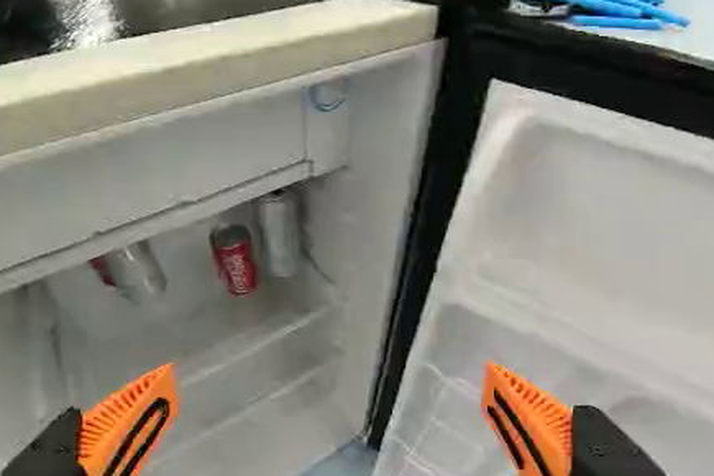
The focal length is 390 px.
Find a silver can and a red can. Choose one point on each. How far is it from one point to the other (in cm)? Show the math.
Silver can: pixel (279, 233), depth ≈ 55.7 cm
Red can: pixel (232, 256), depth ≈ 54.6 cm
Gap in the image plane ≈ 7.3 cm
Depth gap = 55.7 − 54.6 = 1.1 cm
Distance = √(gap in the image plane² + depth gap²) = √(7.3² + 1.1²) = 7.4 cm
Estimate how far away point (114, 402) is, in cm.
14.5
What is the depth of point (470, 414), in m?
0.483
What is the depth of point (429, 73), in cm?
28.0
